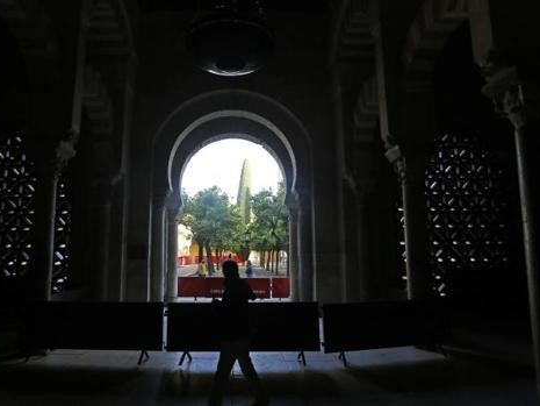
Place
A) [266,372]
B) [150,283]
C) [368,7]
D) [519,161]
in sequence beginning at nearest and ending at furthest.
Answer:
[519,161]
[266,372]
[368,7]
[150,283]

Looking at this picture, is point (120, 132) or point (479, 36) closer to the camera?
point (479, 36)

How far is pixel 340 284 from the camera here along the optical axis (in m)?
10.1

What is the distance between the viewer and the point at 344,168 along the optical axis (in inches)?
385

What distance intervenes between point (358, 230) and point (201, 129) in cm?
597

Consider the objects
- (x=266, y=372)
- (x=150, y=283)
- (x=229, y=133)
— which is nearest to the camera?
(x=266, y=372)

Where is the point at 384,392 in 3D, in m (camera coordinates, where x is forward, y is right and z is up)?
(4.24, 1.16, -1.92)

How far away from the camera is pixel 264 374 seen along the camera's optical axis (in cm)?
491

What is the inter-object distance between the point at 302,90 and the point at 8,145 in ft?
25.1

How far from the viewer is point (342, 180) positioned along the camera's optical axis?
10.1 m

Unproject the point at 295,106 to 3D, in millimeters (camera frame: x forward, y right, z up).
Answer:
(10745, 656, 2518)

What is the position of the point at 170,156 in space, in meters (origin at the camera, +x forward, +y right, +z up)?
(10.48, -2.61, 1.21)

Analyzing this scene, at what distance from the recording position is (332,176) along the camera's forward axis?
414 inches

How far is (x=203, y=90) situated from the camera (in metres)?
10.5

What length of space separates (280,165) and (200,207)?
21.3 metres

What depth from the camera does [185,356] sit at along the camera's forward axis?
5.60 meters

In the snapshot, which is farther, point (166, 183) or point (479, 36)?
point (166, 183)

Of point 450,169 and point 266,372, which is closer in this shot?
point 266,372

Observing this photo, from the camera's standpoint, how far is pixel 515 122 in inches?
156

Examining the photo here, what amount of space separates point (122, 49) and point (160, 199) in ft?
12.3

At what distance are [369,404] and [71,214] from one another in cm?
815

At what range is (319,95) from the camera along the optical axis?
1085cm

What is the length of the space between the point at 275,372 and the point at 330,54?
8335 mm
